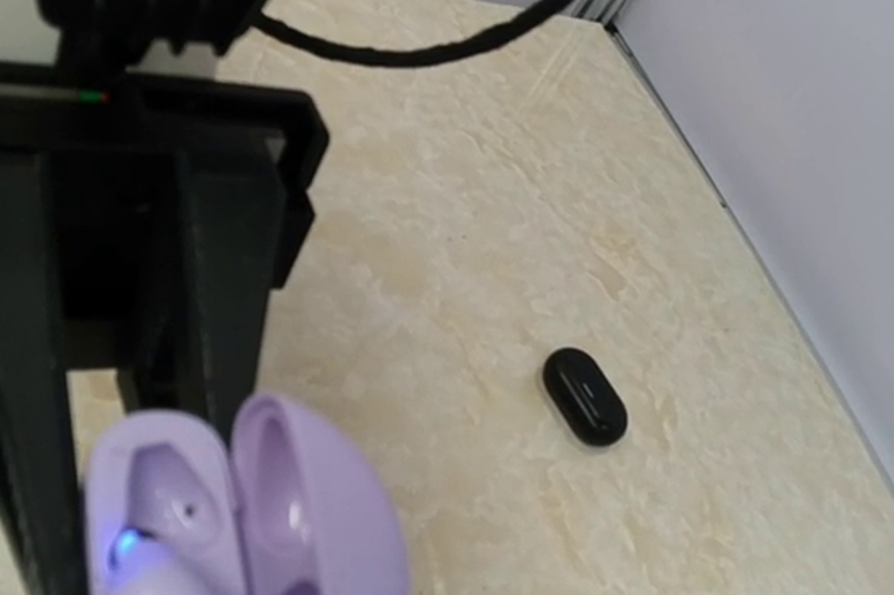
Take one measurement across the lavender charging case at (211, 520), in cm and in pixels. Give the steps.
Actual size ≈ 4.1 cm
Edge pixels: (86, 520), (398, 520)
Size in pixels = 398 − 86 = 312 px
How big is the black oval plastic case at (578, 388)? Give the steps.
Actual size ≈ 6.5 cm
Edge pixels: (555, 353), (615, 442)
Size in pixels = √((615 − 555)² + (442 − 353)²) = 107 px
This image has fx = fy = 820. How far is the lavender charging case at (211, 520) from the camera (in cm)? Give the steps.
Depth = focal length × actual size ÷ size in pixels = 820 × 4.1 ÷ 312 = 10.8 cm
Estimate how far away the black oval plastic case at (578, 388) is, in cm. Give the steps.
Depth = focal length × actual size ÷ size in pixels = 820 × 6.5 ÷ 107 = 49.8 cm
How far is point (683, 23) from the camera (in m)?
0.81
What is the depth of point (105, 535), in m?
0.10
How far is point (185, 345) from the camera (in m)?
0.14
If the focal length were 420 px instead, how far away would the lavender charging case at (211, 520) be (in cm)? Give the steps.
Depth = focal length × actual size ÷ size in pixels = 420 × 4.1 ÷ 312 = 5.5 cm
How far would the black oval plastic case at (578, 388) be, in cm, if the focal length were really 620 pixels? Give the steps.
Depth = focal length × actual size ÷ size in pixels = 620 × 6.5 ÷ 107 = 37.7 cm
